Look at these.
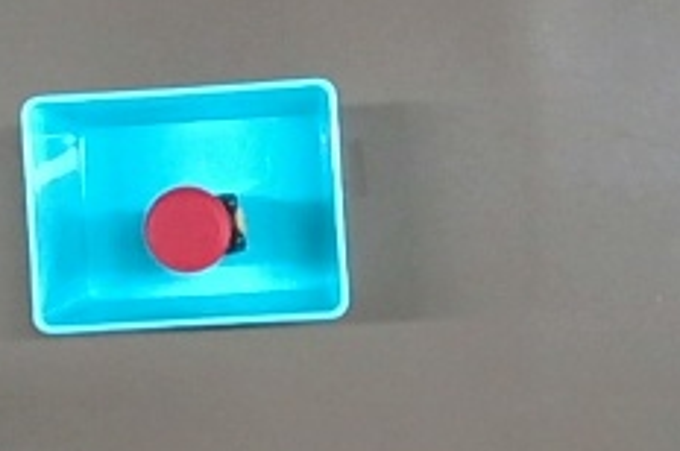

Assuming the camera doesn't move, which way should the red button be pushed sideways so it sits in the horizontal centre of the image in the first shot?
right
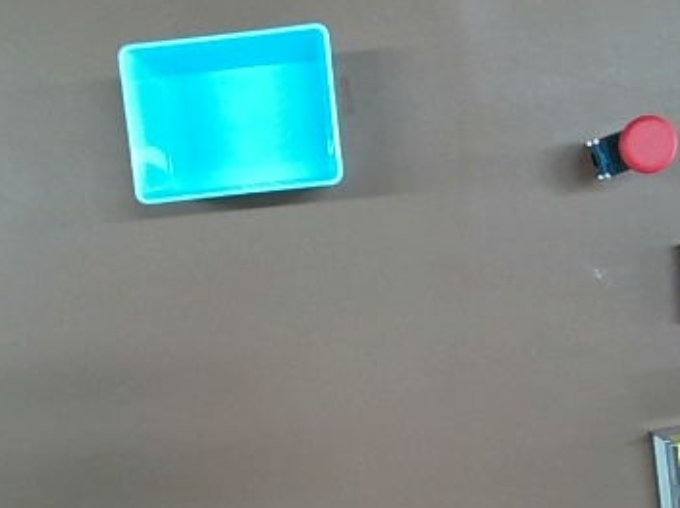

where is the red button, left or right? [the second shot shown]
right
